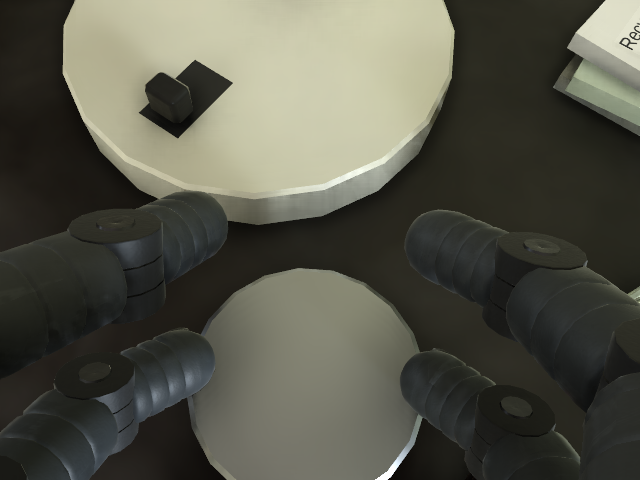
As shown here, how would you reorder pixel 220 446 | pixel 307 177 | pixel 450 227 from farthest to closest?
1. pixel 307 177
2. pixel 220 446
3. pixel 450 227

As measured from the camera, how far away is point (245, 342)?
151mm

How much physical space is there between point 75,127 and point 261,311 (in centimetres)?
12.3

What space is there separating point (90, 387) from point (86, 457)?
0.58 inches

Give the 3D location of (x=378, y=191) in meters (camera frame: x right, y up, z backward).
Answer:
(0.022, 0.018, -0.216)

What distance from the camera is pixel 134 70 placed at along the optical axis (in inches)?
8.23

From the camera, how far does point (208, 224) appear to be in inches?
4.65

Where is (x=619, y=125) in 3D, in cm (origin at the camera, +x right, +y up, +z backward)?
(12.1, 4.6, -23.3)

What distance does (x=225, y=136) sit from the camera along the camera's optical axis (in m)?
0.20

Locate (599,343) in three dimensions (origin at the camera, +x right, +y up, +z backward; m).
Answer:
(0.040, -0.015, -0.083)

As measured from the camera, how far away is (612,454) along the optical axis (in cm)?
6.2

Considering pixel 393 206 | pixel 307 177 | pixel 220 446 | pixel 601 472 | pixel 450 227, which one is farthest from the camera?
pixel 393 206

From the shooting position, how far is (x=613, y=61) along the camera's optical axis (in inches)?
8.60

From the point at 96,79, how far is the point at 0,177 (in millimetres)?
52

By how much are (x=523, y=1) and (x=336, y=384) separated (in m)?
0.20

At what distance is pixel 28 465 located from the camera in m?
0.10

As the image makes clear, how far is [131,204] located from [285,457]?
115mm

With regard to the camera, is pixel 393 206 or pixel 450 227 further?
pixel 393 206

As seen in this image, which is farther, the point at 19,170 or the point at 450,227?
the point at 19,170

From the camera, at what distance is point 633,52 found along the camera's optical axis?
21.8 cm

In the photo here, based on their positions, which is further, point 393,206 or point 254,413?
point 393,206

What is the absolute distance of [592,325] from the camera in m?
0.09

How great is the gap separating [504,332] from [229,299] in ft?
0.25
